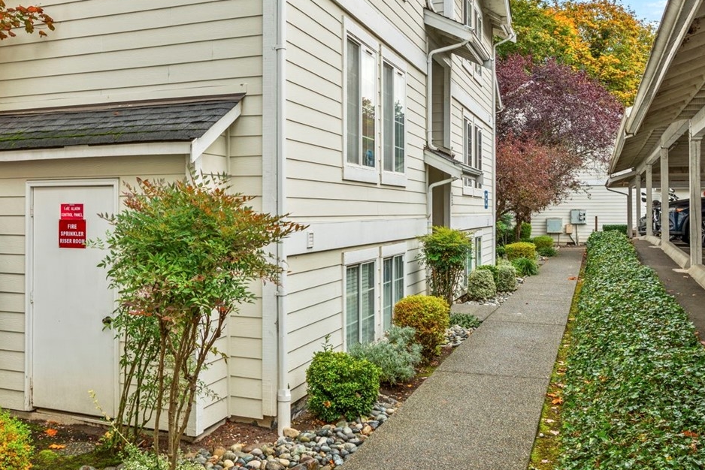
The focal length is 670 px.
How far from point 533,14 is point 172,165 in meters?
34.9

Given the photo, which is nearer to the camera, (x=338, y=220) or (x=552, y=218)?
(x=338, y=220)

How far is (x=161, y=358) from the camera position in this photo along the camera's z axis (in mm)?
4406

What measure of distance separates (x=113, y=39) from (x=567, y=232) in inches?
1329

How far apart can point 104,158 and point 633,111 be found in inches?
415

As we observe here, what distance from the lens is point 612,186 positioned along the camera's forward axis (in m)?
34.4

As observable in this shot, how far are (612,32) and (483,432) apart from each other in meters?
43.4

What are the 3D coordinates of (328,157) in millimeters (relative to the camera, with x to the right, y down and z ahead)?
(-274, -831, 7060)

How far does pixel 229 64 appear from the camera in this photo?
5.87 meters

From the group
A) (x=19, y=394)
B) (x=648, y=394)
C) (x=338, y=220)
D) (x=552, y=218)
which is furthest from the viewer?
(x=552, y=218)

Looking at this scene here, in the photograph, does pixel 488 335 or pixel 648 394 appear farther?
pixel 488 335

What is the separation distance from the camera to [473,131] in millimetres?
16495

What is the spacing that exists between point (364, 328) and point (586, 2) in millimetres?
42712

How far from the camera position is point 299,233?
249 inches

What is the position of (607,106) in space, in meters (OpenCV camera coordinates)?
(11.12, -5.72, 30.76)

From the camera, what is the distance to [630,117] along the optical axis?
1382 cm

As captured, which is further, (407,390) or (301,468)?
(407,390)

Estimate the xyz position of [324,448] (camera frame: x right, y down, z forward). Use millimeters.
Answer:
(-259, 1796, 5762)

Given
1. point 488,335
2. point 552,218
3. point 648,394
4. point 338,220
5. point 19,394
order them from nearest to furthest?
point 648,394 < point 19,394 < point 338,220 < point 488,335 < point 552,218

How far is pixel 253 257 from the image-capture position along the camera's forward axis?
432cm

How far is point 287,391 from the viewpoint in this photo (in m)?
5.97

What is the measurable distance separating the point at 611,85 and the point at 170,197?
141 ft

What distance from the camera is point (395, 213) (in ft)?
32.3
